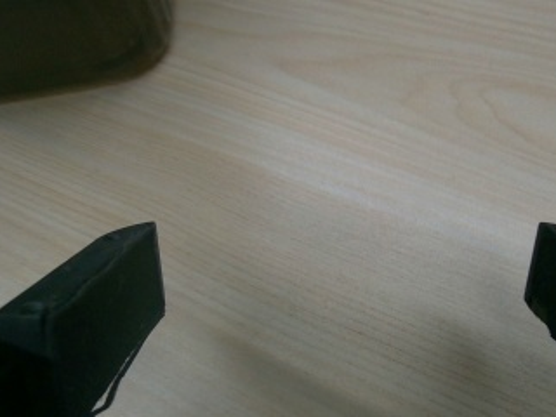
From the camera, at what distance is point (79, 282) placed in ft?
0.21

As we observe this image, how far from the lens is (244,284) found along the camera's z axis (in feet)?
0.41

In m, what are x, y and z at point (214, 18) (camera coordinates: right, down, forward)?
(-0.031, -0.095, 0.190)

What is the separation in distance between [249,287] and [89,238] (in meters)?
0.06

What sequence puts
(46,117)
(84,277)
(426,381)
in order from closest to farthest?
(84,277)
(426,381)
(46,117)

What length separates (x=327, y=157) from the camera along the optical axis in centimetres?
14.4

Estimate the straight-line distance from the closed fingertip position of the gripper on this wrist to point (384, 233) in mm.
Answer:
24

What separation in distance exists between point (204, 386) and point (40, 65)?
145 millimetres

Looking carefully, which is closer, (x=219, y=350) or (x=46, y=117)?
(x=219, y=350)

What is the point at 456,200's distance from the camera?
129 mm

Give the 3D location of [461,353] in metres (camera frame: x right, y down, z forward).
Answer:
(0.054, 0.043, 0.107)

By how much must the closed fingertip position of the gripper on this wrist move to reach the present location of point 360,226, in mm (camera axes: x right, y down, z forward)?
(10, -2, 18)

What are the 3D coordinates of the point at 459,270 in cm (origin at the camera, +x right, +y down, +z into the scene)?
(5.9, 2.0, 11.8)

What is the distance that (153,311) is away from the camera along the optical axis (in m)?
0.08

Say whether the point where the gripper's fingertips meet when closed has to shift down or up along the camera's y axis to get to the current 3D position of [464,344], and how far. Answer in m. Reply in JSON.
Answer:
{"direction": "down", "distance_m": 0.032}

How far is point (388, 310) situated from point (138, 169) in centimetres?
10.7

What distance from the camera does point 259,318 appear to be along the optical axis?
0.12 meters

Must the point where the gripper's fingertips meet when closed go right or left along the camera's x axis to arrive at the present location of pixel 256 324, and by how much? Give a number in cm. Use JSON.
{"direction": "left", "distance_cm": 2.5}

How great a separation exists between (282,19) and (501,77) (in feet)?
0.34

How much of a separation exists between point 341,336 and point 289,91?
10.2 centimetres

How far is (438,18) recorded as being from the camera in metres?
0.17

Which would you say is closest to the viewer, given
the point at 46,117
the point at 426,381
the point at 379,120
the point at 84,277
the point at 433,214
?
the point at 84,277

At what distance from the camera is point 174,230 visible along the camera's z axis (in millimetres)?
137

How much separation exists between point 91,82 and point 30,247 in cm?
7.8

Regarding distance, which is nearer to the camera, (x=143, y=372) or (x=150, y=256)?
(x=150, y=256)

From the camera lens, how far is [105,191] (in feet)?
0.49
